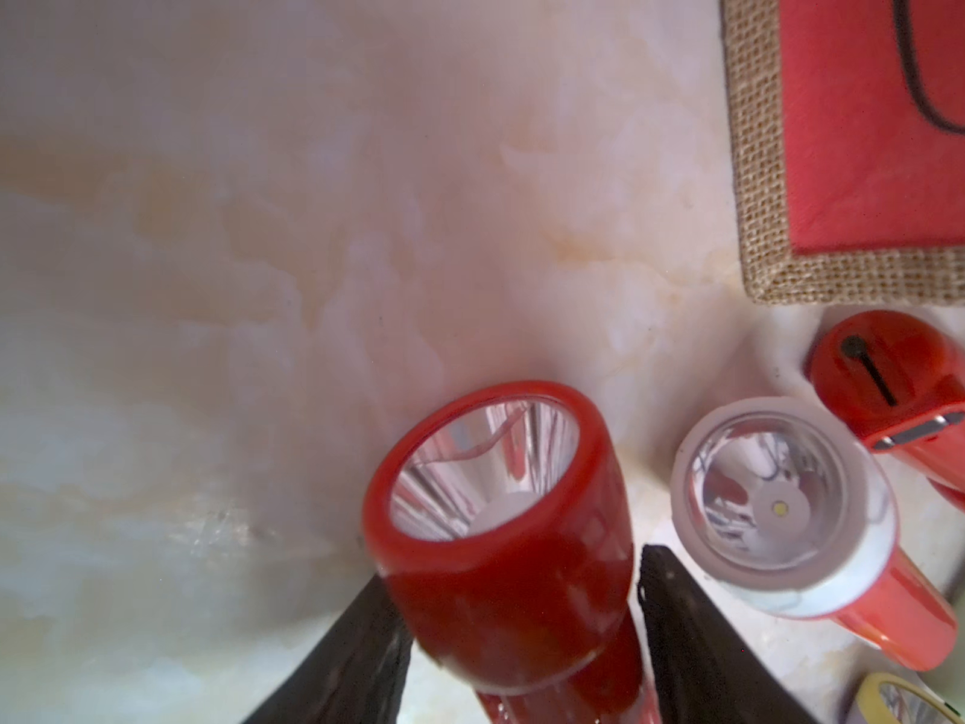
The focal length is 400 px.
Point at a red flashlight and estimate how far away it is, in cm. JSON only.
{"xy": [544, 508], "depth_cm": 6.6}
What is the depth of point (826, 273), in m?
0.107
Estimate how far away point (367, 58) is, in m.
0.073
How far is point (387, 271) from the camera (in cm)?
8.2
